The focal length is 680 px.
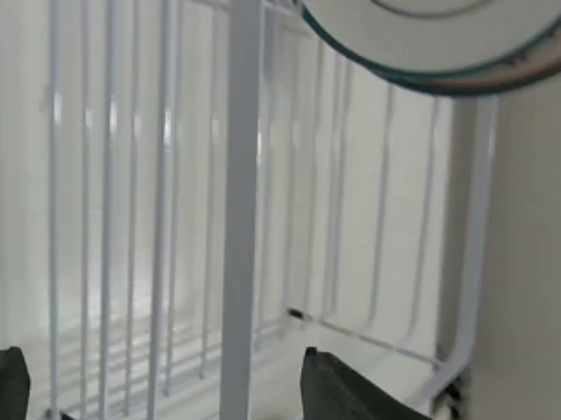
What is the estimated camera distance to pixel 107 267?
0.298 m

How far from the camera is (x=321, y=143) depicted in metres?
0.502

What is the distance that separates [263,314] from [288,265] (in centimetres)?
3.8

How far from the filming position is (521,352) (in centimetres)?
100.1

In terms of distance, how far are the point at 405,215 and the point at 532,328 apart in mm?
408

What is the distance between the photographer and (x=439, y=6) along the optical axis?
40.3 cm

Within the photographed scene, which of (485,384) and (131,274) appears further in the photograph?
(485,384)

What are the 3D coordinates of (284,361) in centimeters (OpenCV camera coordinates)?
(0.3, 10.7, 47.7)

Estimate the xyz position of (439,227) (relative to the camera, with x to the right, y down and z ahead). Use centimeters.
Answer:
(18.1, 2.2, 82.0)

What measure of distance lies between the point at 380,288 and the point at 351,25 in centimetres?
30.2

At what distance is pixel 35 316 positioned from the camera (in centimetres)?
26.6

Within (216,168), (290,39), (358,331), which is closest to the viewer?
(216,168)

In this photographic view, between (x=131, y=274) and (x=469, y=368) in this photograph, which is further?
(x=469, y=368)

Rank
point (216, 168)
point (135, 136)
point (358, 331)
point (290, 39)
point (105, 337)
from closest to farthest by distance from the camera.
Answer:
point (105, 337), point (135, 136), point (216, 168), point (290, 39), point (358, 331)

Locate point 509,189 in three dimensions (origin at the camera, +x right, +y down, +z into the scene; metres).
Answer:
(0.317, -0.026, 1.011)

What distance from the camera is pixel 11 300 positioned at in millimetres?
255

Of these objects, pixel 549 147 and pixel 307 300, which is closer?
pixel 307 300

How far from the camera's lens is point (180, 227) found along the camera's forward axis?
13.97 inches

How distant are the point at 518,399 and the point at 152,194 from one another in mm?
831

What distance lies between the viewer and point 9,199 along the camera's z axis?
9.92 inches

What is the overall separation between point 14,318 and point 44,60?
0.102 meters

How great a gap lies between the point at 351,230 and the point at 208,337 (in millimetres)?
215

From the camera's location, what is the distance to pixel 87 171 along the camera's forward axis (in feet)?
0.935
